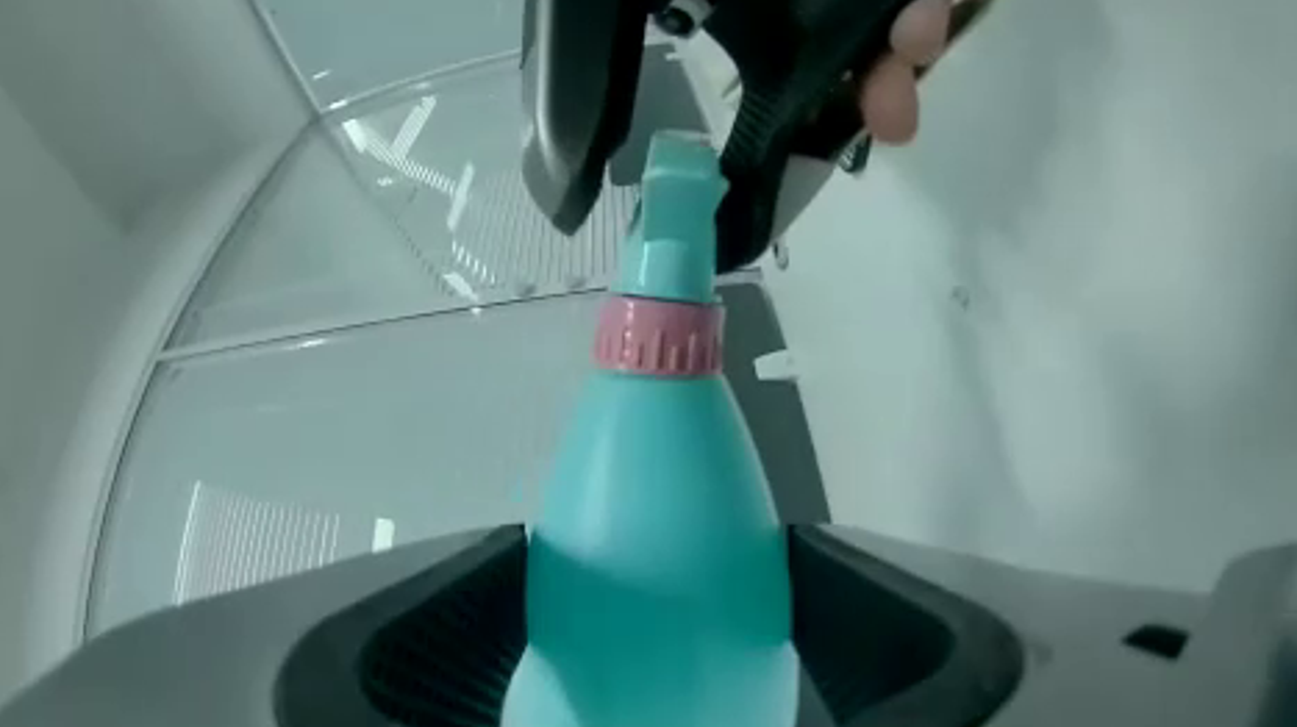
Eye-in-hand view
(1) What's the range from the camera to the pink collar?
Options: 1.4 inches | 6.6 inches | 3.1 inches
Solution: 3.1 inches
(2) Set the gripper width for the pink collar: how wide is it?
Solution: 0.6 inches.
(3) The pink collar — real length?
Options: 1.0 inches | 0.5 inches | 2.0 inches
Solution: 1.0 inches
